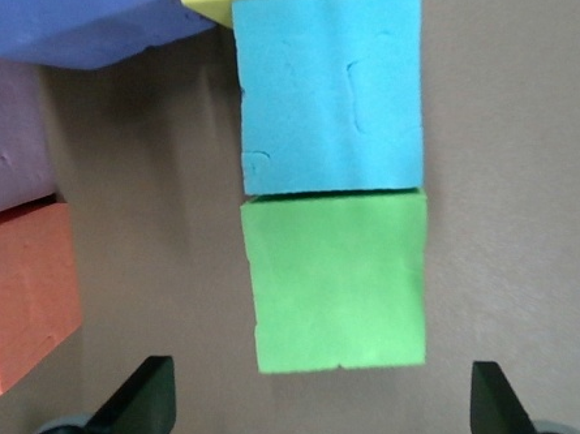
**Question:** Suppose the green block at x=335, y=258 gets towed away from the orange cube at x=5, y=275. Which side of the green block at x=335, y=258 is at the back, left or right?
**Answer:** Left

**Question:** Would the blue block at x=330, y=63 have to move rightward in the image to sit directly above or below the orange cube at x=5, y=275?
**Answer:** No

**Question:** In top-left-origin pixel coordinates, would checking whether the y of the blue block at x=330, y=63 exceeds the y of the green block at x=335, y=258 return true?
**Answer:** No

